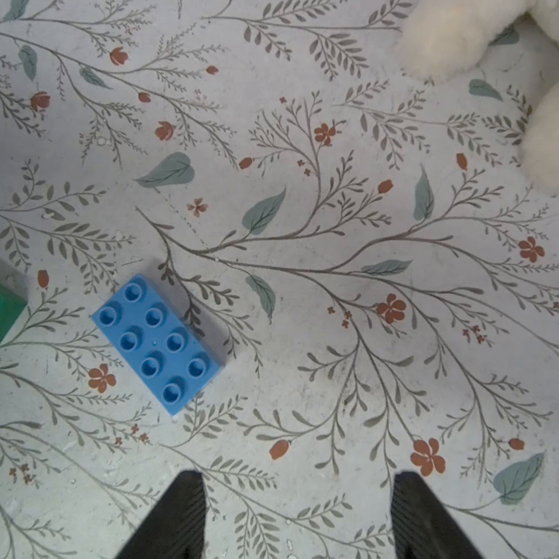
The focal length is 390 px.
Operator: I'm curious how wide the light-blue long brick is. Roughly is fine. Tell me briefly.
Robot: It measures about 3 cm.
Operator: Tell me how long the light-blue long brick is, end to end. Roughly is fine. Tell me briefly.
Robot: It's 6 cm long.
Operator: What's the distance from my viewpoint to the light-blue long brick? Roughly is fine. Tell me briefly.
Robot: I'd estimate 20 cm.
